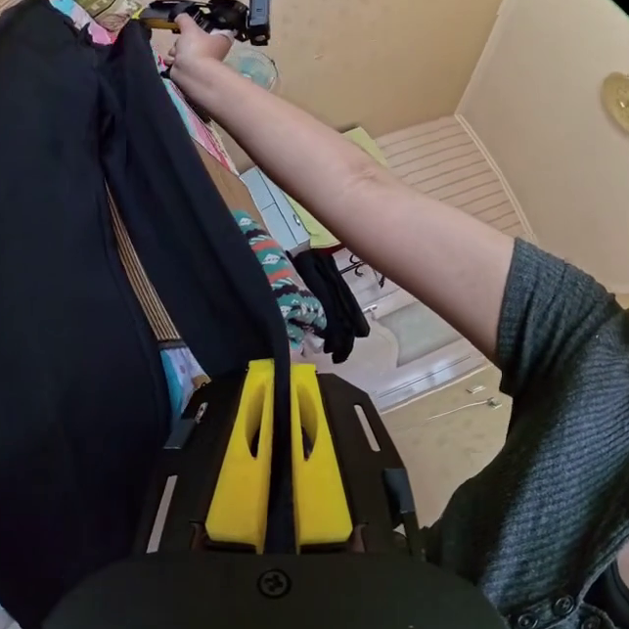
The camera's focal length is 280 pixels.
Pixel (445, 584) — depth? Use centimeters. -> The depth is 3.6cm.
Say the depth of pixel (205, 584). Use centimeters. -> The depth is 3.4cm.
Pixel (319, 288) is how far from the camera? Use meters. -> About 1.075m.
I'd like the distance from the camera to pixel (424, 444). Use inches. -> 50.6in.
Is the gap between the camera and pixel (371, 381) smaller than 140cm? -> nope
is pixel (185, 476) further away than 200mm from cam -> nope
